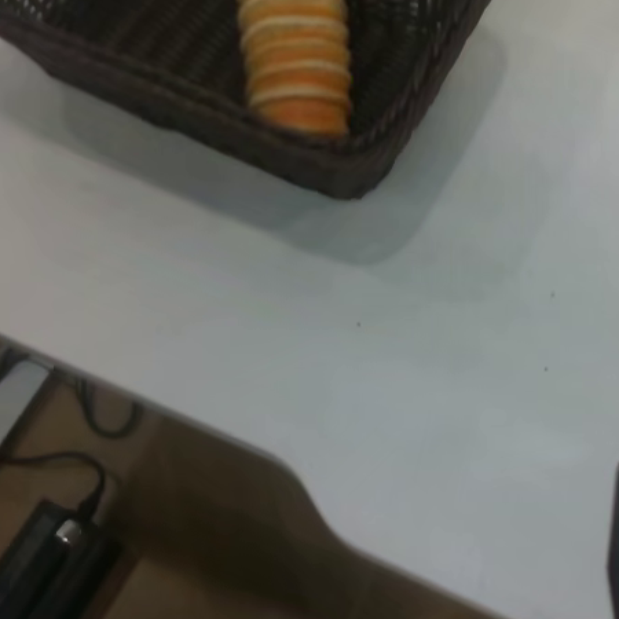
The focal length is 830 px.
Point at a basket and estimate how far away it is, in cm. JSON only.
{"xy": [378, 153], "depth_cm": 40.7}
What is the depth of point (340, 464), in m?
0.429
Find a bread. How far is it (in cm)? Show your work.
Pixel: (295, 51)
Endpoints: (244, 57), (350, 57)
Span in the image = 350 − 244 = 106 px
Actual span ≈ 6.1 cm
Depth = focal length × actual span ÷ span in the image = 830 × 6.1 ÷ 106 = 47.8 cm
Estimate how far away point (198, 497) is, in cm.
131.5
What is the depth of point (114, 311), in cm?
46.5
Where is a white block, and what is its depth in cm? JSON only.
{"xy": [4, 402], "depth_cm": 137.4}
